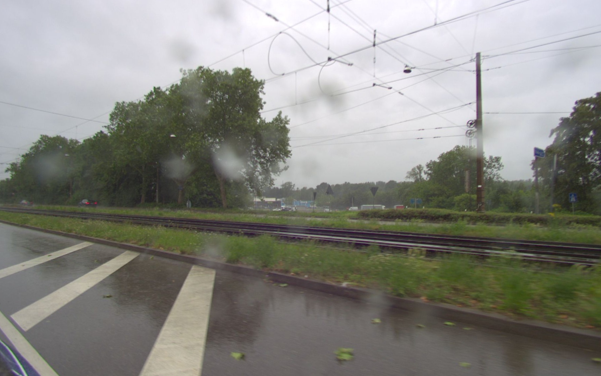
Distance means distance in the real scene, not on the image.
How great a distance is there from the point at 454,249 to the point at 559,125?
37794mm

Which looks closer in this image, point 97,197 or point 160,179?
point 160,179

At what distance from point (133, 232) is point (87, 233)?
2.50 metres

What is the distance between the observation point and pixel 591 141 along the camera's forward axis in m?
34.2

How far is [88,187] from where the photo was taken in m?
74.6

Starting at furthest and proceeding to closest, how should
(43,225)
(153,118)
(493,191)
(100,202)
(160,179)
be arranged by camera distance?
(100,202), (493,191), (160,179), (153,118), (43,225)

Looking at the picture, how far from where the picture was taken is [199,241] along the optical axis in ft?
28.2

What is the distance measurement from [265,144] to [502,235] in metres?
33.5

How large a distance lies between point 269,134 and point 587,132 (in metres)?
31.2

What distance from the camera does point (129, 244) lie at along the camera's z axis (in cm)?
991

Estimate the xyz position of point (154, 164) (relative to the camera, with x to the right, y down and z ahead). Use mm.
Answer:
(-23285, -3686, 55620)

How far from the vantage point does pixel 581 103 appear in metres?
32.8

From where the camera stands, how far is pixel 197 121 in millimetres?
46470

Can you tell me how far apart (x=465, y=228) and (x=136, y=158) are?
143 feet

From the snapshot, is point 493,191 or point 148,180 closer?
point 148,180

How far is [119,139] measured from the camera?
51.0 m

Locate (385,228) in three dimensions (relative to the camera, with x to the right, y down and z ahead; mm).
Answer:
(3468, 1617, 14319)

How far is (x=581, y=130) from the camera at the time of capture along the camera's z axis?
32.2m

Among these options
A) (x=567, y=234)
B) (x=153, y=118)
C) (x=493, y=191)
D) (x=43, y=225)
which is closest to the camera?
(x=567, y=234)

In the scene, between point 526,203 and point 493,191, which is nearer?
point 526,203

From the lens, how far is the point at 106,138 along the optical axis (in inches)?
2358

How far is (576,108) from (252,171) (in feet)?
121

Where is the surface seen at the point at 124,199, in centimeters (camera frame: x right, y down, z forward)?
(-3194, 211, 6286)
